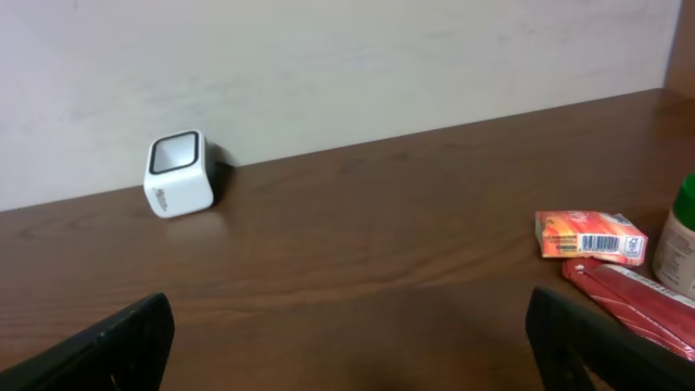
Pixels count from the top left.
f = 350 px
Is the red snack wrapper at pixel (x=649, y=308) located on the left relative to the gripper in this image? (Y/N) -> N
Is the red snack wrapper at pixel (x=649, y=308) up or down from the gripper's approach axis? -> down
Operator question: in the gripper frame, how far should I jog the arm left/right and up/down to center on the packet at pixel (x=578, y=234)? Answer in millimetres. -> right 192 millimetres / down 79 millimetres
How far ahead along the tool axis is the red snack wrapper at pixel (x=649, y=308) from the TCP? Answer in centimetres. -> 11.4 centimetres
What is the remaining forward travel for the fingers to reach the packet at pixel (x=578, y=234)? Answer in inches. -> 7.0 inches
